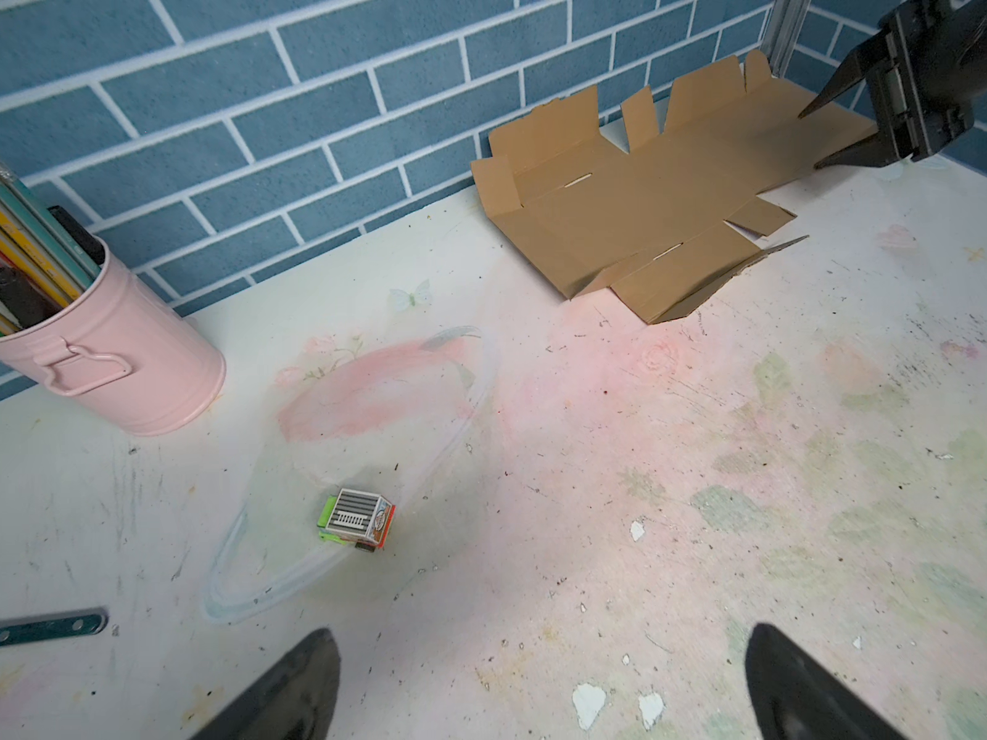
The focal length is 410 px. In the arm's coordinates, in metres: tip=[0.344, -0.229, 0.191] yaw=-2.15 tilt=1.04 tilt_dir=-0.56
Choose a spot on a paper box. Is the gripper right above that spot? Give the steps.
Paper box: at (614, 219)
Where the gripper would land: (544, 675)
Error right in the image ~ 0.082 m
Error up in the image ~ 0.394 m
Image right, in the arm's axes = (cos(yaw), sin(yaw)) = (cos(-2.15), sin(-2.15)) = (-0.547, -0.837)
Image up, in the arm's axes = (-sin(yaw), cos(yaw)) = (0.837, -0.547)
Move = error right * image right + error up * image up = 0.082 * (-0.547, -0.837) + 0.394 * (0.837, -0.547) = (0.285, -0.284) m
Goal = tip + move = (0.344, -0.229) + (0.285, -0.284) = (0.629, -0.513) m
Length of the move = sqrt(0.285**2 + (-0.284)**2) = 0.402 m
Lined up (within 0.02 m)? 0.402 >= 0.02, so no
